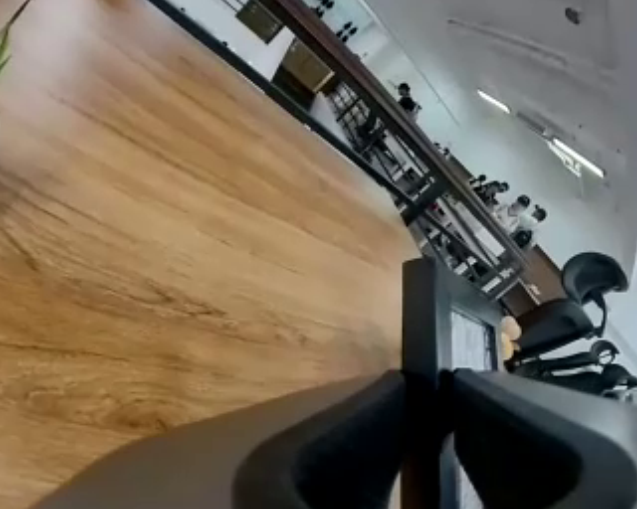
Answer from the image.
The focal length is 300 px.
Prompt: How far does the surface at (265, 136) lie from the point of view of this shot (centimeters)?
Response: Approximately 55.4 centimeters.

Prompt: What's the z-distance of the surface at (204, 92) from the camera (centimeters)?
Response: About 48.2 centimeters from the camera.

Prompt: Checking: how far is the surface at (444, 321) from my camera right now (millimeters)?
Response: 103 millimeters from the camera.

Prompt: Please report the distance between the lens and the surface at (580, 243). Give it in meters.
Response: Its depth is about 3.607 meters.

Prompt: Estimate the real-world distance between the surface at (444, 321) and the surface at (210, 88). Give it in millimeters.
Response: Somewhere around 566 millimeters.

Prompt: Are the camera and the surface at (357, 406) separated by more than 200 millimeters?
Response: no

